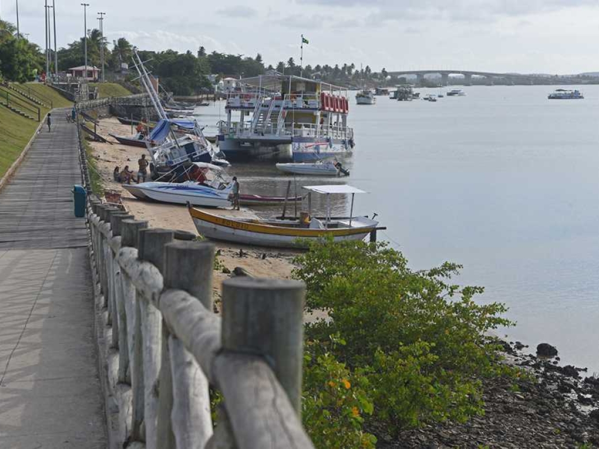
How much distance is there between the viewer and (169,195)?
38377 millimetres

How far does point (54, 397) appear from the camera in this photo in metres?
6.66

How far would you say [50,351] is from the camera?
8.12m

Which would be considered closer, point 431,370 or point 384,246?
point 431,370

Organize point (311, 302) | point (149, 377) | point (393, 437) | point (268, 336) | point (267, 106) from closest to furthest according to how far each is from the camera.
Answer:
point (268, 336)
point (149, 377)
point (393, 437)
point (311, 302)
point (267, 106)

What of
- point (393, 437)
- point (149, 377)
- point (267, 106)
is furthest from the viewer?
point (267, 106)

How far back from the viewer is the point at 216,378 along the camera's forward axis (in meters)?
2.28

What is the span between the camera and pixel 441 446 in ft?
38.7

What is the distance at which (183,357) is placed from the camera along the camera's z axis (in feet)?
10.4

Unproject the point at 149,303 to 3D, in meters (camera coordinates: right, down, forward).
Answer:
(-0.73, 0.38, 4.14)

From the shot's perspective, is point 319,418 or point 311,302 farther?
point 311,302

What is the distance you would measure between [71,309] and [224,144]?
5681 cm

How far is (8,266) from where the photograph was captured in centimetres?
1458

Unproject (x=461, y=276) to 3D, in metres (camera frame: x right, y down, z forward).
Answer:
(5.45, 1.76, 28.44)

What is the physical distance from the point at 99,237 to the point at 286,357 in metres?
8.36

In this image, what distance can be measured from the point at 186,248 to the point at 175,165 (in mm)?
44710

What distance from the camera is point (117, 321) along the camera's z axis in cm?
618

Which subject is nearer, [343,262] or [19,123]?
[343,262]

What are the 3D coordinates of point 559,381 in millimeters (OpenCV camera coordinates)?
(5214, 3148, 16987)

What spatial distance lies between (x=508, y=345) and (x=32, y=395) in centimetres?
1497

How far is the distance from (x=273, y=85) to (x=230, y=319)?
68.1m

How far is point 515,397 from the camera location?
1520cm

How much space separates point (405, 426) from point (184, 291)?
28.4 feet
